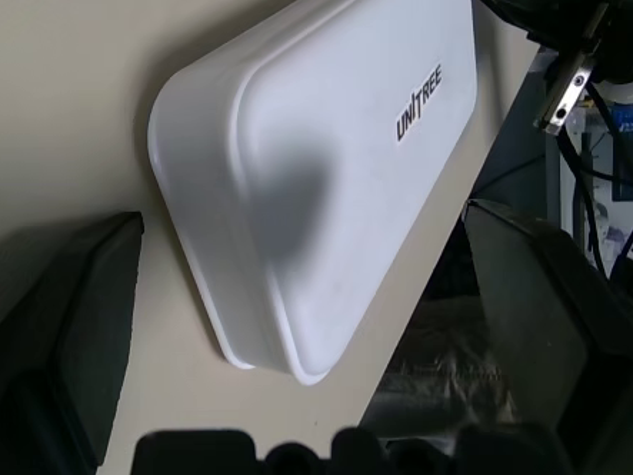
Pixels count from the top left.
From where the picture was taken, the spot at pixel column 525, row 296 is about 10.0cm away.
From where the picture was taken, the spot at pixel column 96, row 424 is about 8.8cm away.
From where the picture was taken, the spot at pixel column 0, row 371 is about 7.2cm away.
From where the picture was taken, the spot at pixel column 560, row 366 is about 8.7cm away.
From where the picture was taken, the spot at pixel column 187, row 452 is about 6.2cm away.
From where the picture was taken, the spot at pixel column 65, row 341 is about 7.8cm away.
